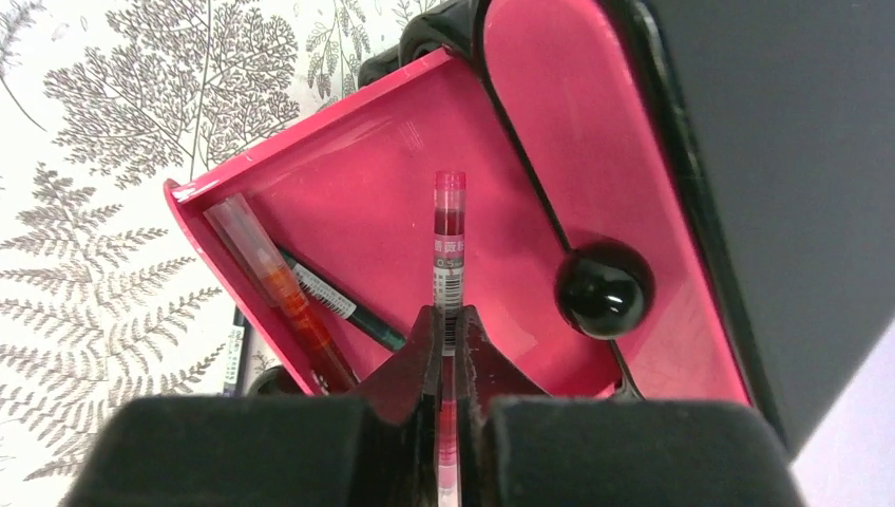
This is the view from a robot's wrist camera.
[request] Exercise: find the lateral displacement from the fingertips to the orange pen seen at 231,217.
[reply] left: 7.4 cm
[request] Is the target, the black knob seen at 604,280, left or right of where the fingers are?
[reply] right
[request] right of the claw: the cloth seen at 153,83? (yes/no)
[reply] no
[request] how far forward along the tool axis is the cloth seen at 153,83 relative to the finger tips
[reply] 11.2 cm
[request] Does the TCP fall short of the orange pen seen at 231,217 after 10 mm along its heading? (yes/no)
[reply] yes
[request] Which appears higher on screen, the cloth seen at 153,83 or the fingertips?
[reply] the cloth seen at 153,83
